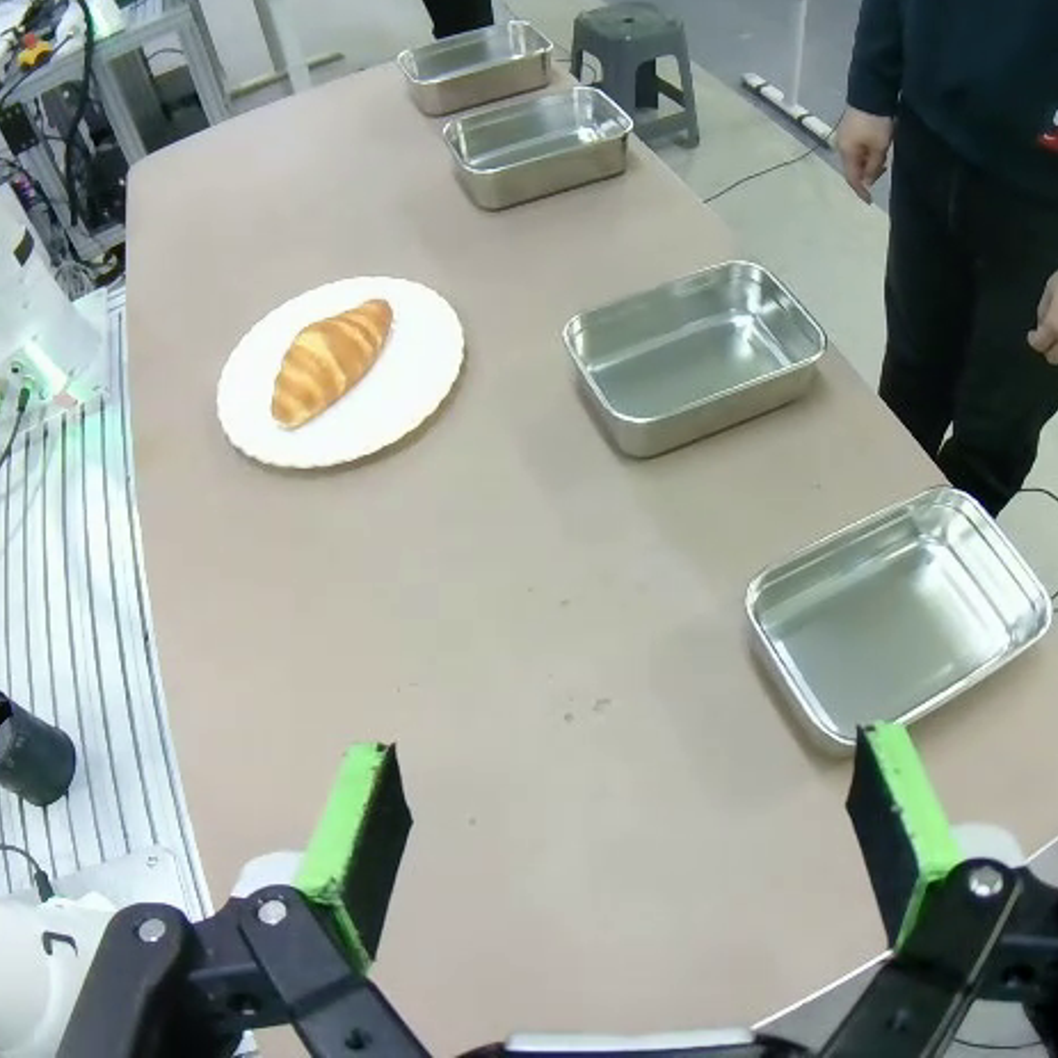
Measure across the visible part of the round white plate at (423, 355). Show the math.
Real size ≈ 22.3 cm
Opposite edges: (224, 430), (455, 314)
Size in the image = √((455 - 224)² + (430 - 314)²) = 258 px
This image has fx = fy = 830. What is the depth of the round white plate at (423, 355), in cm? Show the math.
Distance = focal length × real size / size in the image = 830 × 22.3 / 258 = 71.7 cm
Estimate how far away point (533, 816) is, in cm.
47.7
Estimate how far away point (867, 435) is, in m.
0.614
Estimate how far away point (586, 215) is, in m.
0.788
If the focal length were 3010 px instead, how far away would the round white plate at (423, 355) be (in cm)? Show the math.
Distance = focal length × real size / size in the image = 3010 × 22.3 / 258 = 260.2 cm
